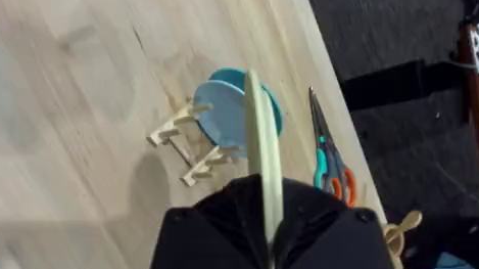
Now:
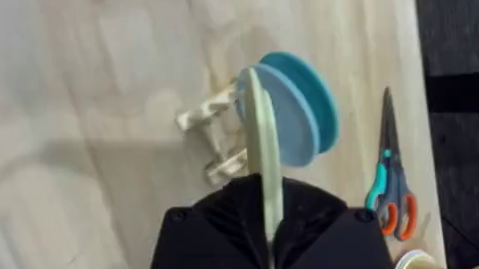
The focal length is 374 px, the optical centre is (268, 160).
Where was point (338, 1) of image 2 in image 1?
[258, 25]
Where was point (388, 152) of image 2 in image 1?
[323, 138]
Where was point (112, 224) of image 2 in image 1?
[109, 236]
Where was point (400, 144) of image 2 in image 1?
[331, 132]
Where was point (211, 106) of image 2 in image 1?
[176, 122]
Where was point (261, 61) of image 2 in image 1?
[211, 79]
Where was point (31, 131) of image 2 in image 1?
[27, 167]
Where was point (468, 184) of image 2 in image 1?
[395, 169]
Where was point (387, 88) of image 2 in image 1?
[310, 88]
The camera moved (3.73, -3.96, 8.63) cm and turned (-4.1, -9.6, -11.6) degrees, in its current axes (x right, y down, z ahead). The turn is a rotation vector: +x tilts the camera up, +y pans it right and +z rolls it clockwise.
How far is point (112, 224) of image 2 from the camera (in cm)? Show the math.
Same point in image 1: (109, 236)
Lens distortion: small
Without the rotation = (109, 236) rotated by (4.1, 9.6, 11.6) degrees = (171, 180)
Parallax in x = 171 - 112 = 59 px
Pixels from centre = 171 - 268 = -97 px
Depth = (focal length * move right - pixels from centre * move ahead) / parallax = (374 * 3.73 - (-97) * 8.63) / 59 = (1395.02 - (-837.11)) / 59 = 2232.13 / 59 = 37.8 cm
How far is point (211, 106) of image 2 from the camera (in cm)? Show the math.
Same point in image 1: (176, 122)
Lens distortion: small
Without the rotation = (176, 122) rotated by (4.1, 9.6, 11.6) degrees = (251, 85)
Parallax in x = 251 - 211 = 40 px
Pixels from centre = 251 - 268 = -17 px
Depth = (focal length * move right - pixels from centre * move ahead) / parallax = (374 * 3.73 - (-17) * 8.63) / 40 = (1395.02 - (-146.71)) / 40 = 1541.73 / 40 = 38.5 cm
